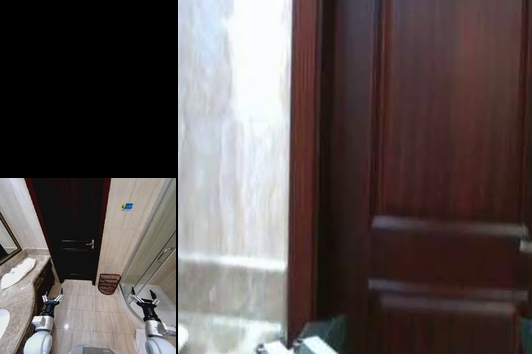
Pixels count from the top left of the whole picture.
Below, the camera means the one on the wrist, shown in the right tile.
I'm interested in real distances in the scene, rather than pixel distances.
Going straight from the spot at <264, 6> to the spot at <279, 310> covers 23.4 inches.
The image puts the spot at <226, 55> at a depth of 44.7 inches.
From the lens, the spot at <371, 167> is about 44.5 inches away.
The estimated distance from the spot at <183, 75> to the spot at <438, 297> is 32.2 inches.
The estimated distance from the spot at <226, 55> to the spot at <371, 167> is 17.4 inches.
